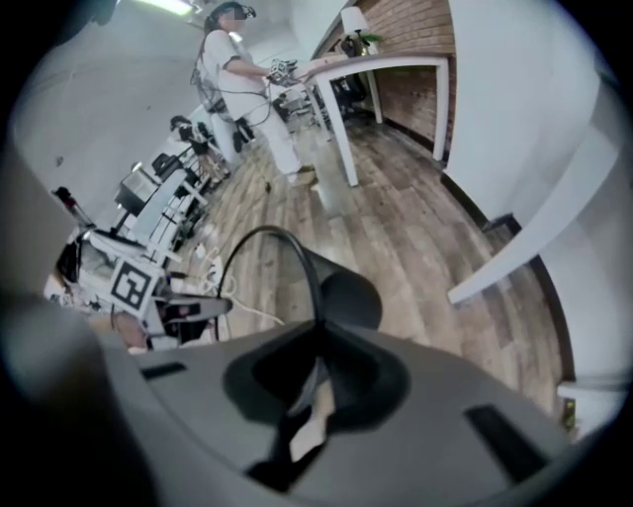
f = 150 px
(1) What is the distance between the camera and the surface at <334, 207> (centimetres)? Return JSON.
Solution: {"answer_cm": 97.7}
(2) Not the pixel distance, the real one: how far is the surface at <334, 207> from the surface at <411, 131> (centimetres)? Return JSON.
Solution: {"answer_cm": 112.1}
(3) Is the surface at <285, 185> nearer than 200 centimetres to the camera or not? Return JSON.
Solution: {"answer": true}
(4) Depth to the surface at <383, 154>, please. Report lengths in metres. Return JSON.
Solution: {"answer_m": 1.104}
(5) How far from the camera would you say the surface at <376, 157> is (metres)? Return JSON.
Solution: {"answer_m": 1.109}
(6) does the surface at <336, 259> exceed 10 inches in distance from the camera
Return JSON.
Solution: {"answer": true}
